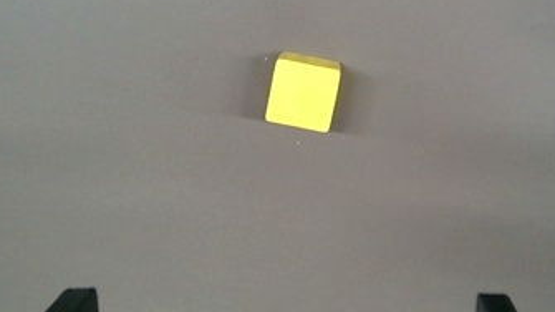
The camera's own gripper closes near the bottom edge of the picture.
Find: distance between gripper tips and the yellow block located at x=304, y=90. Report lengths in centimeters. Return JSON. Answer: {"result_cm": 32.8}
